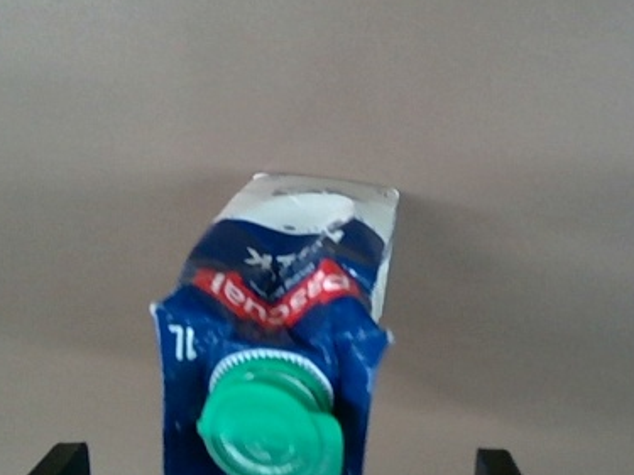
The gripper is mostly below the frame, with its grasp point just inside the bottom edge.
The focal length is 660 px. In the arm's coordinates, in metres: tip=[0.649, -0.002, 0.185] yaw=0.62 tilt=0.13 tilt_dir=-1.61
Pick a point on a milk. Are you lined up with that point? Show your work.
Milk: pixel (274, 376)
Spot straight below the gripper: (289, 463)
Error right in the image: about -0.002 m
Error up in the image: about 0.027 m
Image right, in the arm's axes = (cos(yaw), sin(yaw)) = (cos(0.62), sin(0.62)) = (0.814, 0.581)
Image up, in the arm's axes = (-sin(yaw), cos(yaw)) = (-0.581, 0.814)
Move = error right * image right + error up * image up = -0.002 * (0.814, 0.581) + 0.027 * (-0.581, 0.814) = (-0.017, 0.021) m
Target = tip + move = (0.649, -0.002) + (-0.017, 0.021) = (0.632, 0.019) m
Length of the move = sqrt((-0.017)^2 + 0.021^2) = 0.027 m
Lined up (within 0.02 m)? 0.027 >= 0.02, so no
